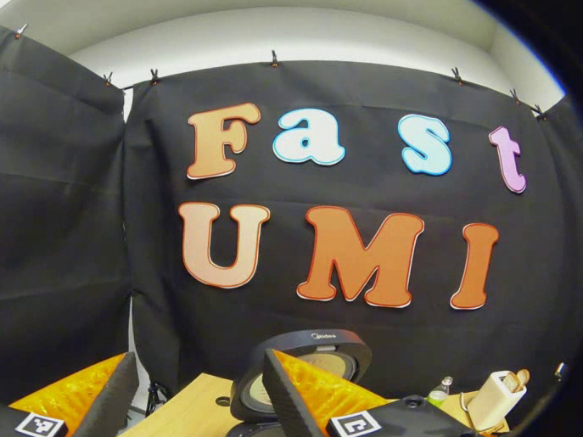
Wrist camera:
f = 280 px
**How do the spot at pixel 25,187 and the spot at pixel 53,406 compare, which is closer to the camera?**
the spot at pixel 53,406

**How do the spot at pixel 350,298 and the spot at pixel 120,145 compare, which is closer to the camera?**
the spot at pixel 350,298

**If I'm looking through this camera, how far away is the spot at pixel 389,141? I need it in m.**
0.846 m

